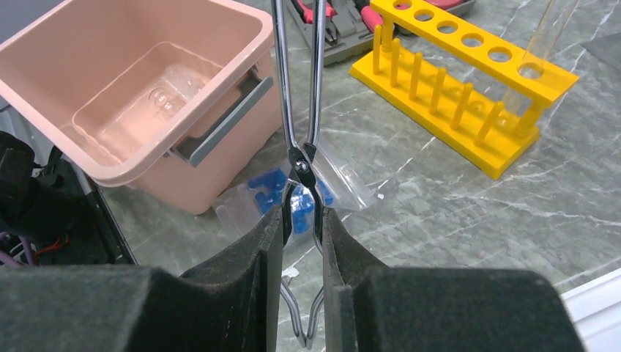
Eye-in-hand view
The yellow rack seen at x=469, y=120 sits 361 mm from the camera.
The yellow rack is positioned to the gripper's right.
